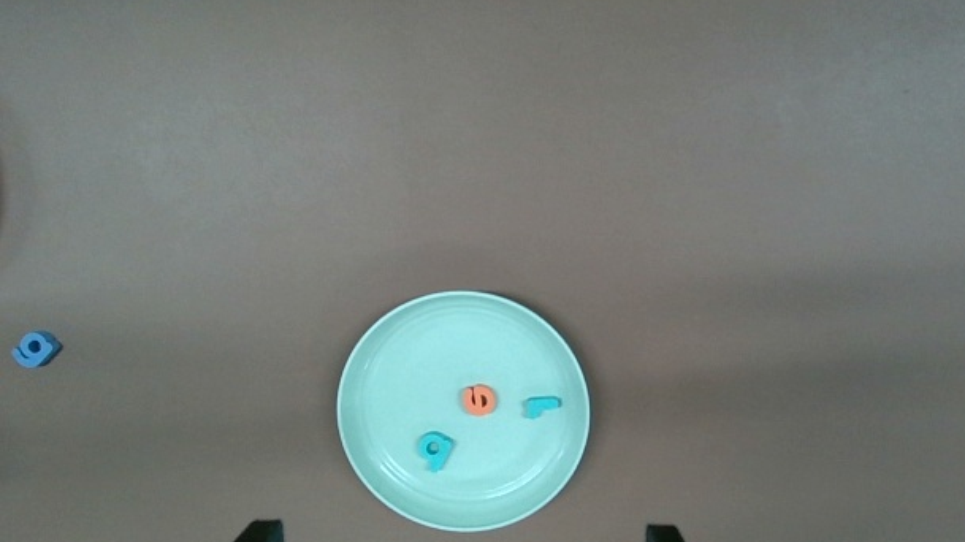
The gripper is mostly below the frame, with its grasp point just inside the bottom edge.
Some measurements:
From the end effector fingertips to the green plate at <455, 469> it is 36 cm.
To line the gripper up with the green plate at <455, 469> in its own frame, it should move 3 cm left and 11 cm down.
